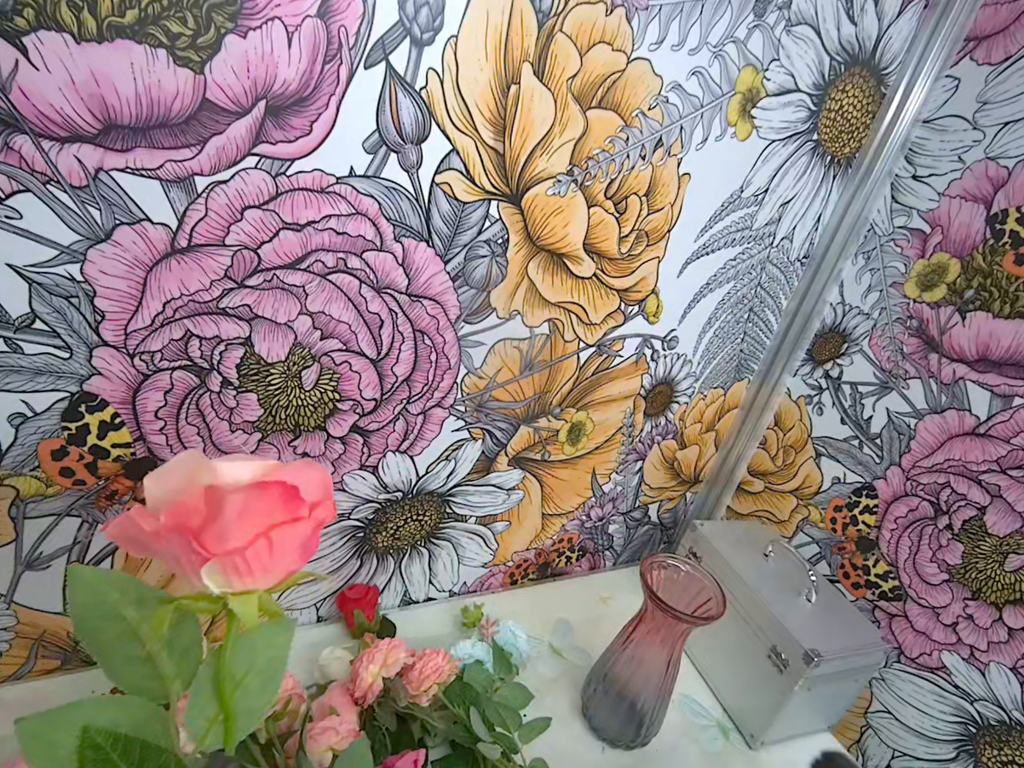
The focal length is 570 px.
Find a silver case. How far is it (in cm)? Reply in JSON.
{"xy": [792, 655], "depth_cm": 70.6}
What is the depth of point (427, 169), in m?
0.53
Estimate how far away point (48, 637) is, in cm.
57.1
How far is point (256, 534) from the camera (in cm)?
21.5
